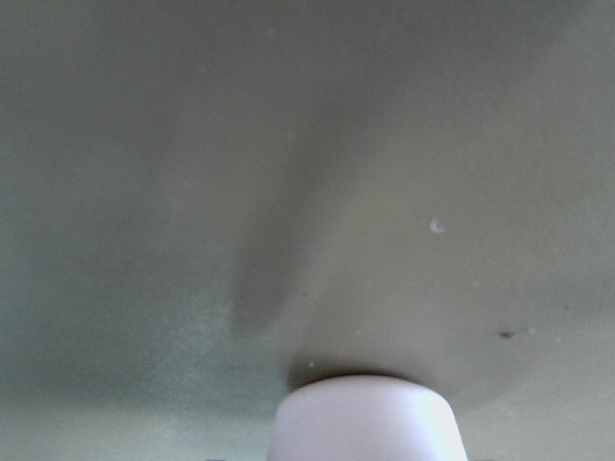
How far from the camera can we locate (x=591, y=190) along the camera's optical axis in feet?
0.255

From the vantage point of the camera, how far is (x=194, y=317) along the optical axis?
0.372 ft

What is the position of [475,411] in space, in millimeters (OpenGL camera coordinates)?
(60, -65, -159)

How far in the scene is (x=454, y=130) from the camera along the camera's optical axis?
0.069 metres

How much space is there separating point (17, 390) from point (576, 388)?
0.187 metres

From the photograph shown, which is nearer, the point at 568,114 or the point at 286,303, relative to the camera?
the point at 568,114

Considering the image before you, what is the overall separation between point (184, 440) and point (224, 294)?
12.0 centimetres

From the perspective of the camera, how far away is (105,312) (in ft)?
0.368

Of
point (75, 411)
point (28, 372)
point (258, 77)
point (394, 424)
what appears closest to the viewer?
point (258, 77)

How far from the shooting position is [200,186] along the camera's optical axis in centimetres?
7.9

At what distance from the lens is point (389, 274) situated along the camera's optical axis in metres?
0.097

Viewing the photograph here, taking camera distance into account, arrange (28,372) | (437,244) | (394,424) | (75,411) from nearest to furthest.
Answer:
(437,244) → (394,424) → (28,372) → (75,411)

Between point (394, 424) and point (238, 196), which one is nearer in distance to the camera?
point (238, 196)

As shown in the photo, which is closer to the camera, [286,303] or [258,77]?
[258,77]

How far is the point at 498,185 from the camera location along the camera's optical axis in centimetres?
7.7

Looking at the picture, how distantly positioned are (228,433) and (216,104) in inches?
6.20

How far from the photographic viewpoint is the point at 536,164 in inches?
2.89

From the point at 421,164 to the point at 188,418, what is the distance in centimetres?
14.3

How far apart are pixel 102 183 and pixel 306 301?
0.052 meters

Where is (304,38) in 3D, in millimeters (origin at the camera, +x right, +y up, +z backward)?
(-1, 25, -58)

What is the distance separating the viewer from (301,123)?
0.224 ft

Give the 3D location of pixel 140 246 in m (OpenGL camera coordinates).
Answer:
(-0.035, -0.004, -0.092)

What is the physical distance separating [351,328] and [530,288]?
1.73 inches
